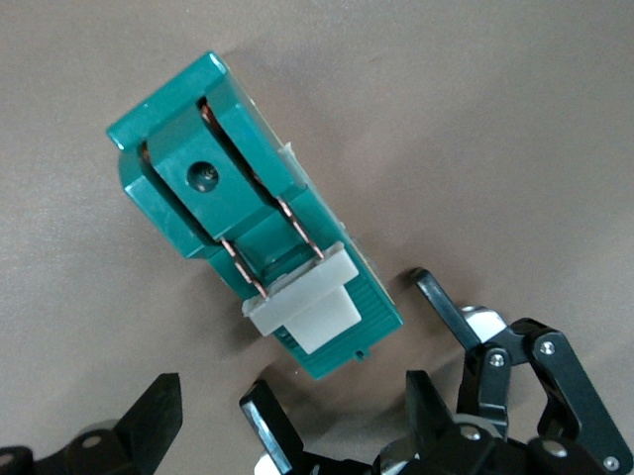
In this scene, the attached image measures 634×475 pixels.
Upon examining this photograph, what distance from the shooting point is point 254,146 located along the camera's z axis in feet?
0.34

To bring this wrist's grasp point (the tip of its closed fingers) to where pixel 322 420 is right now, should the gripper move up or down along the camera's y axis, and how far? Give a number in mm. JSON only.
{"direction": "down", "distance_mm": 32}

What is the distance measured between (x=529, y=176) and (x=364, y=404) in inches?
5.26

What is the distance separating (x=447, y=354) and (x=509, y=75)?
0.425ft

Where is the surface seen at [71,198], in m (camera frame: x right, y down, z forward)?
(-0.096, -0.016, 0.147)

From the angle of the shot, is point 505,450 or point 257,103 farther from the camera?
point 257,103

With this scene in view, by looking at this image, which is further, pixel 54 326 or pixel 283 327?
pixel 54 326

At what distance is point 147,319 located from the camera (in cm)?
16.6

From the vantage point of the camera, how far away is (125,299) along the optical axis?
162mm

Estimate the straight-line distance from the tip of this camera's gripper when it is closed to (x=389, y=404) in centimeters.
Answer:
6.2

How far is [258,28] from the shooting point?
137 mm

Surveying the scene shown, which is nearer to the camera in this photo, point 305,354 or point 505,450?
point 505,450

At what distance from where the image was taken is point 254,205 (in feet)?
0.36

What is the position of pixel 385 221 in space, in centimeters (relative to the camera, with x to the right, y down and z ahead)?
(2.8, -0.8, 16.5)

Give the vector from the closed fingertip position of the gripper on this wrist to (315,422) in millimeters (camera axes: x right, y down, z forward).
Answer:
(9, 33, 29)

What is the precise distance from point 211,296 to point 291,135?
7.6 centimetres

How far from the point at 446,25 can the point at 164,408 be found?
17.3 cm

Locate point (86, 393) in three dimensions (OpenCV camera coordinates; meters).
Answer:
(-0.107, 0.071, 0.174)

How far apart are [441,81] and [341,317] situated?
9.9 cm

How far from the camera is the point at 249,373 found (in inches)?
7.08

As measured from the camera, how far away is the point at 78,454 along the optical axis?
98mm

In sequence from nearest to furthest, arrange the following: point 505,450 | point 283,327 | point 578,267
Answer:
point 505,450
point 283,327
point 578,267

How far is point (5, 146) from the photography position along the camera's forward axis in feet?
0.46

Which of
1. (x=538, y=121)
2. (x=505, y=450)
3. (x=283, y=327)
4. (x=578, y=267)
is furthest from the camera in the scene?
(x=578, y=267)

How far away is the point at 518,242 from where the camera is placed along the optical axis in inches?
6.91

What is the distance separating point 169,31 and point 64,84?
0.139ft

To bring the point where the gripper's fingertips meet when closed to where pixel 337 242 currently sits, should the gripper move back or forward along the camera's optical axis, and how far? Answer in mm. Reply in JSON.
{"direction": "back", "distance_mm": 34}
